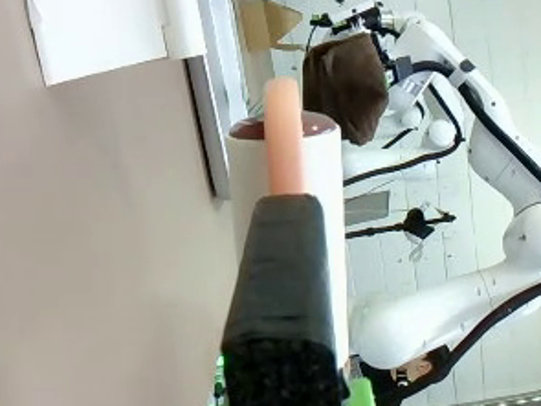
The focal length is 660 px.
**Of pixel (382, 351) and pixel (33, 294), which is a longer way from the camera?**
Pixel (382, 351)

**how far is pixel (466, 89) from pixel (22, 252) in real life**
99.0 cm

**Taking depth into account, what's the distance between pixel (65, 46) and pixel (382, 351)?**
82.7 cm

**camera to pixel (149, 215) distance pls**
57.8 cm

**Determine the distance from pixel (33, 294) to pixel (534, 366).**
446.4 cm

